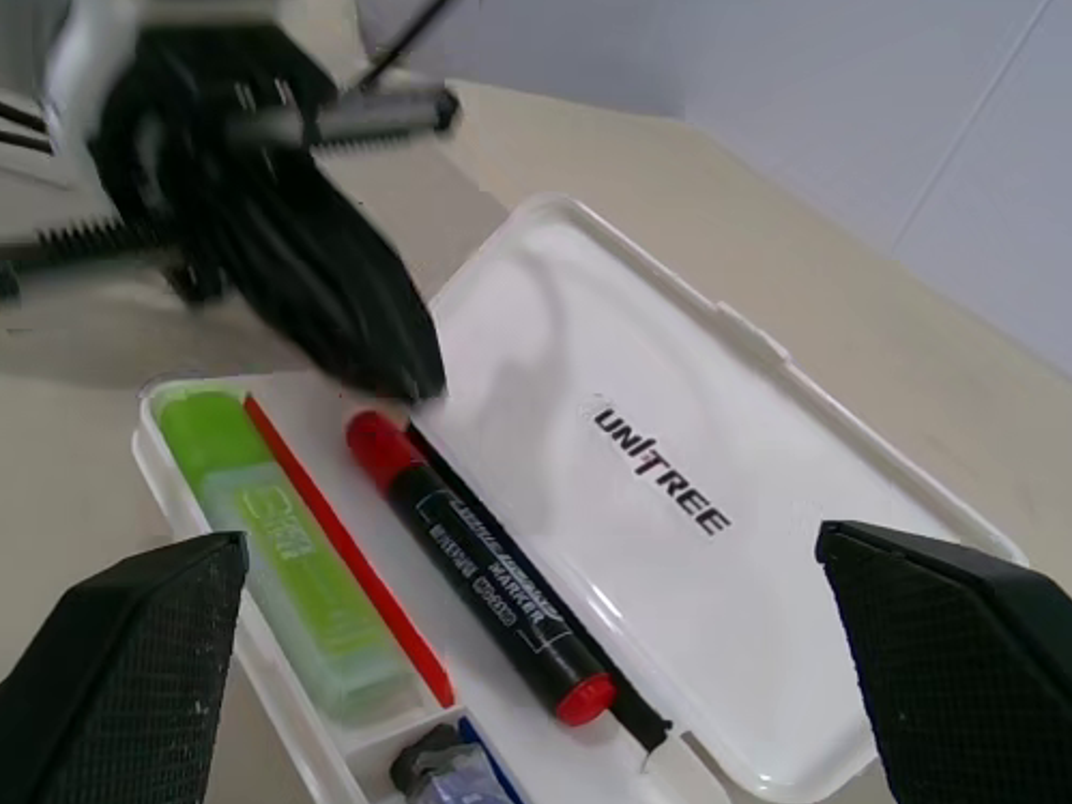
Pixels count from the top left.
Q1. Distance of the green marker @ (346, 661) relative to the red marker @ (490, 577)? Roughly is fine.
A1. 0.05 meters

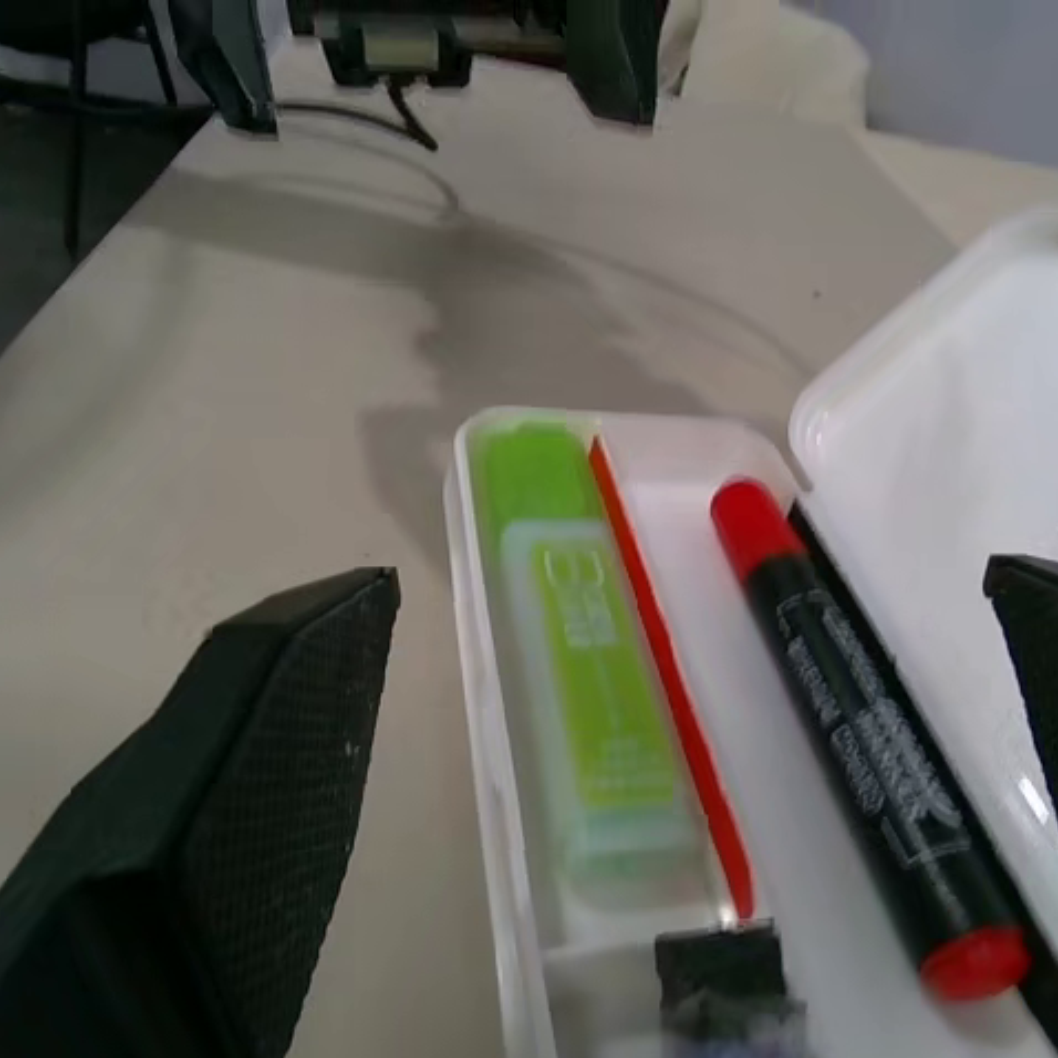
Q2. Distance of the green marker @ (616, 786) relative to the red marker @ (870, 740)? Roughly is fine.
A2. 0.05 meters

